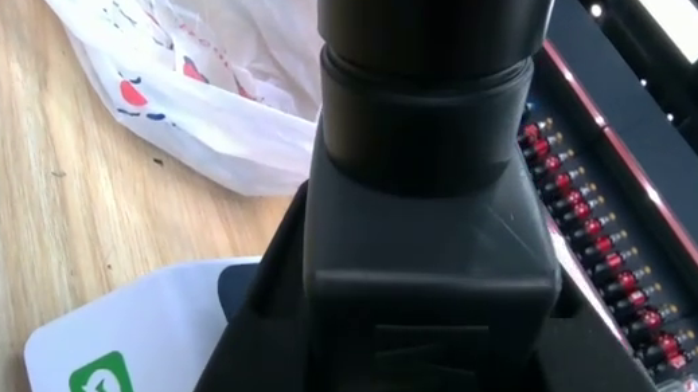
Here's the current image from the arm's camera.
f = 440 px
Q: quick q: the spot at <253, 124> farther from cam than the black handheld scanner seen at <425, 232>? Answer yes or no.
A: yes
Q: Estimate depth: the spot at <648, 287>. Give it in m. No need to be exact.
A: 1.89 metres
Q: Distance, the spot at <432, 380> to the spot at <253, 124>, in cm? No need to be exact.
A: 20 centimetres
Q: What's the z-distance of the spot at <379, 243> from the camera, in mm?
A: 63 millimetres
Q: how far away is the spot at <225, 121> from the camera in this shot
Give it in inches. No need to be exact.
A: 9 inches
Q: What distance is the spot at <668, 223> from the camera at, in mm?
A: 1881 millimetres
